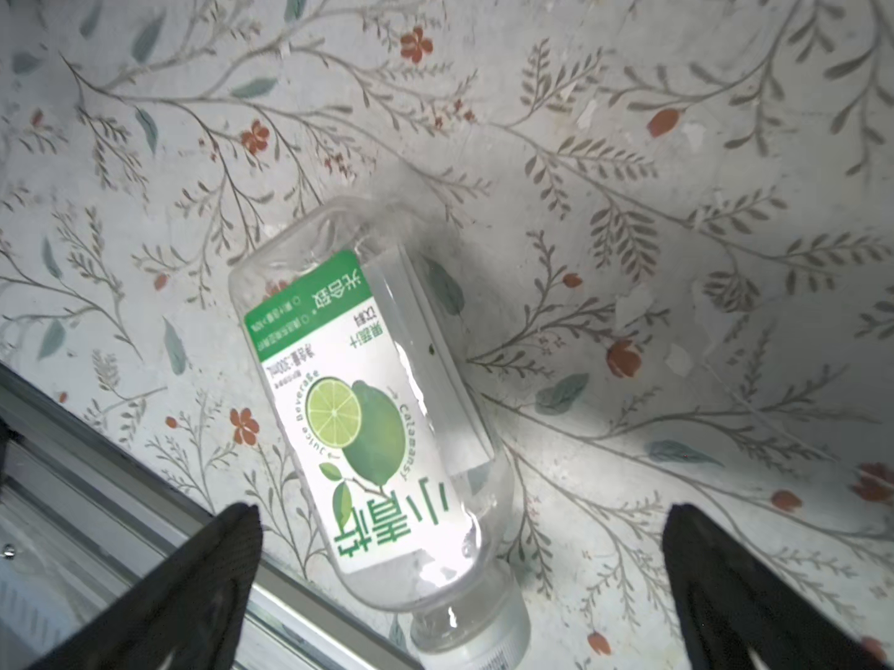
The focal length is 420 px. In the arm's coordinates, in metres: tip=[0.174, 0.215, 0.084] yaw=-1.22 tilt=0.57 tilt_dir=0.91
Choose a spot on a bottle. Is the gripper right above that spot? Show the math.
Bottle: at (404, 470)
Going straight down, the gripper lands at: (519, 427)
Gap right in the image: about -0.029 m
Gap up in the image: about -0.004 m
Image right, in the arm's axes = (cos(yaw), sin(yaw)) = (cos(-1.22), sin(-1.22)) = (0.344, -0.939)
Image up, in the arm's axes = (-sin(yaw), cos(yaw)) = (0.939, 0.344)
Move = gap right * image right + gap up * image up = -0.029 * (0.344, -0.939) + (-0.004) * (0.939, 0.344) = (-0.014, 0.026) m
Target = tip + move = (0.174, 0.215) + (-0.014, 0.026) = (0.160, 0.241) m
Distance to move = sqrt((-0.014)^2 + 0.026^2) = 0.030 m
Lined up (within 0.02 m)? 0.030 >= 0.02, so no
